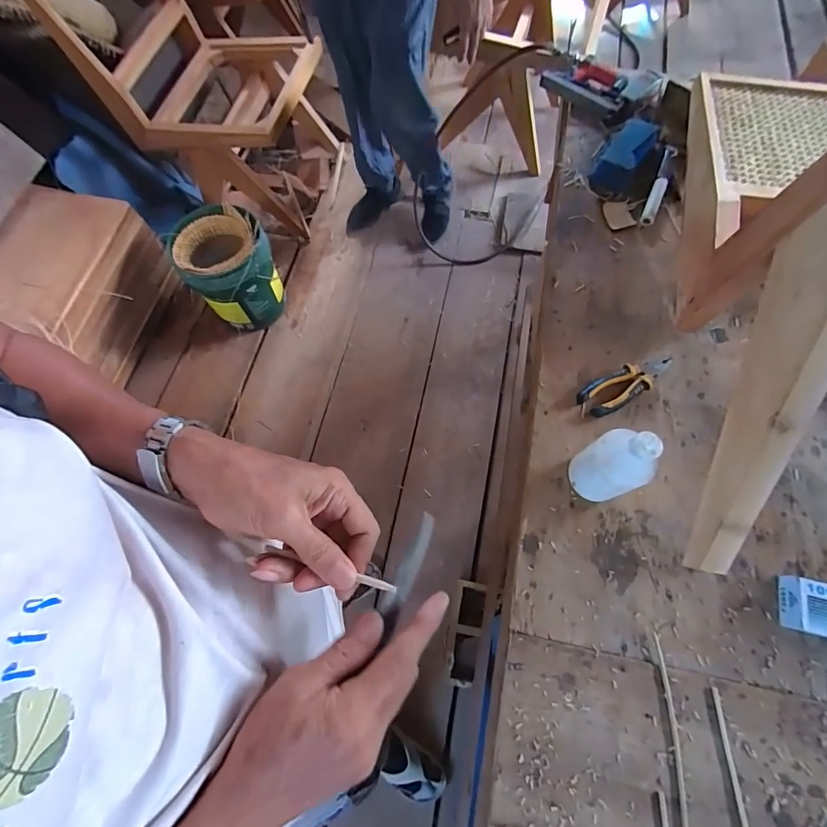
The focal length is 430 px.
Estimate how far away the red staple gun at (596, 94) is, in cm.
91.2
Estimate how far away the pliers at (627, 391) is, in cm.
65.6
